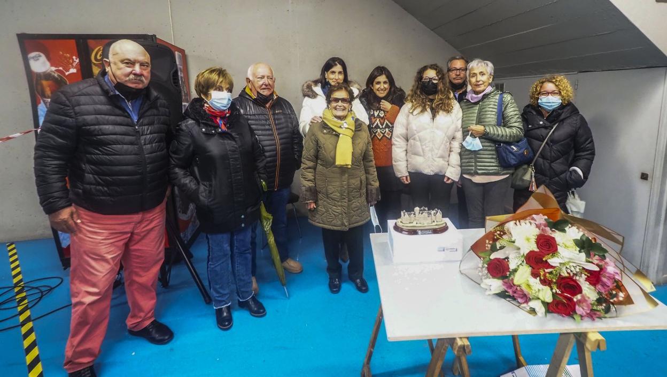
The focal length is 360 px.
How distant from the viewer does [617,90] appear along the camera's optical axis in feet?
8.19

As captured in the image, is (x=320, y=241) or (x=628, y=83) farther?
(x=320, y=241)

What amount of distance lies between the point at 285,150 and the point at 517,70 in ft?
7.95

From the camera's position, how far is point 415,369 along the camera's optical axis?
6.00ft

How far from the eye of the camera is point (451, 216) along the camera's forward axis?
403 cm

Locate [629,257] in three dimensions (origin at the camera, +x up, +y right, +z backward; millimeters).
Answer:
(-488, 2085, -2561)

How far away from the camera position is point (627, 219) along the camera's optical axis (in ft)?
8.34

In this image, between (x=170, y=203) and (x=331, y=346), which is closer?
(x=331, y=346)

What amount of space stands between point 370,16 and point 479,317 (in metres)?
3.51

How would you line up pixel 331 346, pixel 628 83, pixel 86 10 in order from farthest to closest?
pixel 86 10 → pixel 628 83 → pixel 331 346

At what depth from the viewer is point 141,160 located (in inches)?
68.2

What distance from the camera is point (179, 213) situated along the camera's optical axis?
3.08m

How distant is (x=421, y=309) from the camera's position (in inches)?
47.8

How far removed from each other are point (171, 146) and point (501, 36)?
2.77 m

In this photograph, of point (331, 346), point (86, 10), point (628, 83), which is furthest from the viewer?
point (86, 10)

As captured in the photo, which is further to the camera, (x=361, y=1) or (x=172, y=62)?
(x=361, y=1)

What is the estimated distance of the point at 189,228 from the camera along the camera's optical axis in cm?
338

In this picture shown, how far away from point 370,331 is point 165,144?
1.53 meters

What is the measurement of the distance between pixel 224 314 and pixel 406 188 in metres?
1.74

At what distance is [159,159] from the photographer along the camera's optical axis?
181 centimetres

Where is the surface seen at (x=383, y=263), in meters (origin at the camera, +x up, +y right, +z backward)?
(-0.32, 0.21, -1.54)

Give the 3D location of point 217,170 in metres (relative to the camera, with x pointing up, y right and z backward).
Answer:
(0.10, -0.62, -1.93)

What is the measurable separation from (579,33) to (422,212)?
171 centimetres
